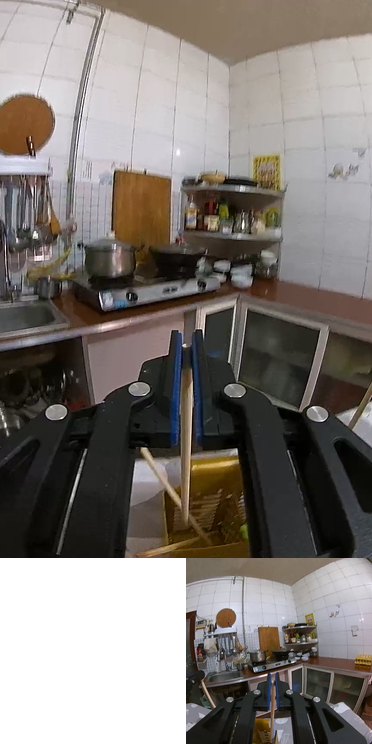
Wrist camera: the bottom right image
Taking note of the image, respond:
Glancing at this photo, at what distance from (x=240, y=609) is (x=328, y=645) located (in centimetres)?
180.6

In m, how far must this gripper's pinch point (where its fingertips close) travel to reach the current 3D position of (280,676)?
1.181

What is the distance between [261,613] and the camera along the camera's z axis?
5.307ft

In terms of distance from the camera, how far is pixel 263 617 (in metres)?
1.635

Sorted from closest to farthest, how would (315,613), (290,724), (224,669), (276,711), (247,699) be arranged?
(247,699) < (290,724) < (276,711) < (224,669) < (315,613)

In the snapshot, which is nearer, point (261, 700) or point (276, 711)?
point (261, 700)

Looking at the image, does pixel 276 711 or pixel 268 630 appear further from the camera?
pixel 268 630

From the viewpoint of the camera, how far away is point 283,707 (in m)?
0.065

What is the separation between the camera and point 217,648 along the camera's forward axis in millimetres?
1160

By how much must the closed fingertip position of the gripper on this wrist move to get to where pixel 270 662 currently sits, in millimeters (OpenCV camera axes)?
(-109, 128, 1101)

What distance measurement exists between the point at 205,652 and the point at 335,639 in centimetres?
223.0

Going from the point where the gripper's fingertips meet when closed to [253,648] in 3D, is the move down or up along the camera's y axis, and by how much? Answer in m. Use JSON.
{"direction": "up", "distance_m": 0.091}

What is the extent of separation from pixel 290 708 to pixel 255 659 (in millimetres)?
1185

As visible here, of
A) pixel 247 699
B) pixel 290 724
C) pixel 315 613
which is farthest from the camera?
pixel 315 613

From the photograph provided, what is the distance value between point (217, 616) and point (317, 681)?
6.441 ft

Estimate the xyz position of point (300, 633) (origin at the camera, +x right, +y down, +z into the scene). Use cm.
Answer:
(48.2, -38.9, 188.7)

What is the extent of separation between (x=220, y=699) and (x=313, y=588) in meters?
2.990

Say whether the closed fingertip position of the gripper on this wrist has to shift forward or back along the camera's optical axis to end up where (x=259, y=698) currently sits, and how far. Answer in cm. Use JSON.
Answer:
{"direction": "back", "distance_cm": 5.7}

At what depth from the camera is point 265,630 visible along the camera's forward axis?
1.646 m

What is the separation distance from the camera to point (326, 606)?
138.5 cm

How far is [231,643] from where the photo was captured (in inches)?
50.94

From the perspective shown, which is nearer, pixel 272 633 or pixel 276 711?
pixel 276 711

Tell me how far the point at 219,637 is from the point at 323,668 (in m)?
1.616

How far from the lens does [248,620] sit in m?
1.479

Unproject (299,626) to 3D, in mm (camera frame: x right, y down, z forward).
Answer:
(407, -489, 1678)

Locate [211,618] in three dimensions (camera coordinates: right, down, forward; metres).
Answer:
(-1.140, -0.558, 1.098)

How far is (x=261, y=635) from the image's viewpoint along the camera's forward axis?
5.228 feet
